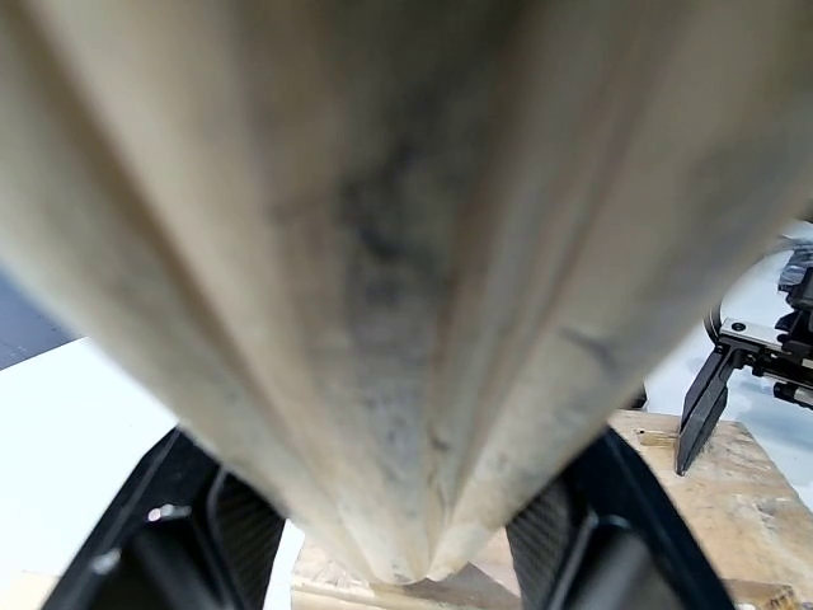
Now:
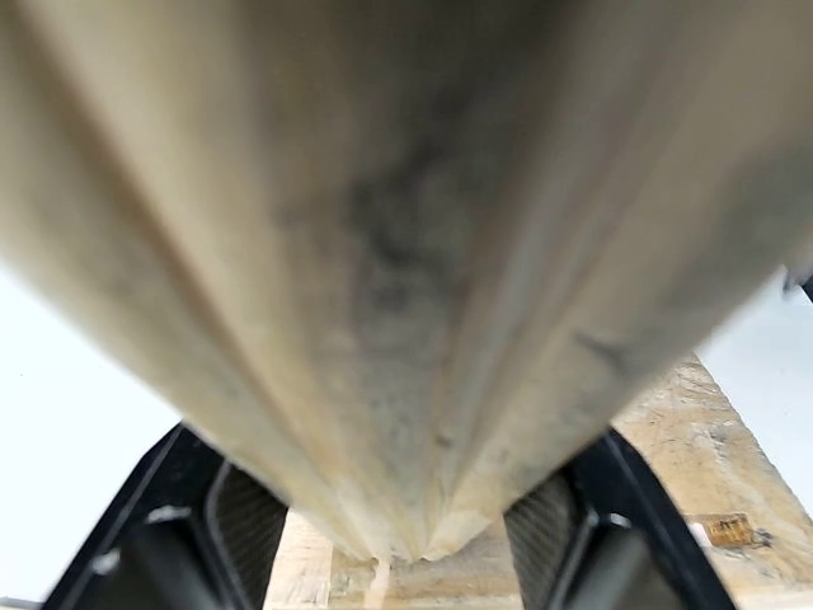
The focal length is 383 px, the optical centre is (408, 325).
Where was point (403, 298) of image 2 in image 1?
moved
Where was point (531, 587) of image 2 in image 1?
on the gripper
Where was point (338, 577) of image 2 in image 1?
out of view
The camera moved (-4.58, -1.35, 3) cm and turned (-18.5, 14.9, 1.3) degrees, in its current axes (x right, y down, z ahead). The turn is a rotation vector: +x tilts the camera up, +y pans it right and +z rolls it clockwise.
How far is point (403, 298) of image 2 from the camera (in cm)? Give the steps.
In image 1: it moved, so can't triangulate
Depth by eye ≈ 4.3 cm
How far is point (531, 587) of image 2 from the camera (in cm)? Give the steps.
In image 1: it moves with the camera, so can't triangulate
Depth by eye ≈ 7.1 cm
